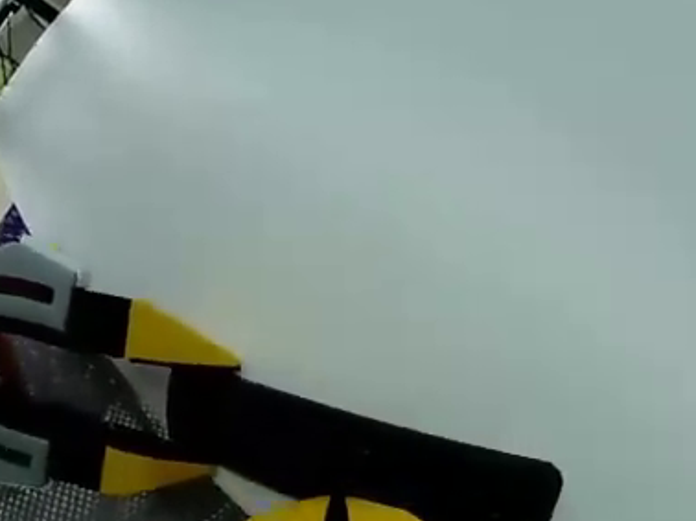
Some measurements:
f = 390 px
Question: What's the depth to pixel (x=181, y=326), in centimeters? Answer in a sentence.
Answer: Relative to the camera, pixel (x=181, y=326) sits at a depth of 13.5 cm.

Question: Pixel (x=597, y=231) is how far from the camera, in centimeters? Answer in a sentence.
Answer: The z-distance from the camera to pixel (x=597, y=231) is 12.7 cm.

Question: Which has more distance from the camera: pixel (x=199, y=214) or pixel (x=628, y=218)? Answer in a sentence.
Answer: Depth comparison of pixel (x=628, y=218) and pixel (x=199, y=214): the farther is pixel (x=199, y=214).

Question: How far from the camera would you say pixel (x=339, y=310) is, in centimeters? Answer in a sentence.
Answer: As far as I can tell, pixel (x=339, y=310) is 14.7 cm from the camera.

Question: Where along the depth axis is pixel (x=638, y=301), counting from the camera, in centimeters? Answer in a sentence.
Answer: The image puts pixel (x=638, y=301) at a depth of 11.5 cm.

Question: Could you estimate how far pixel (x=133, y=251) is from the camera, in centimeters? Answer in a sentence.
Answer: The distance from the camera to pixel (x=133, y=251) comes out to 19.0 cm.

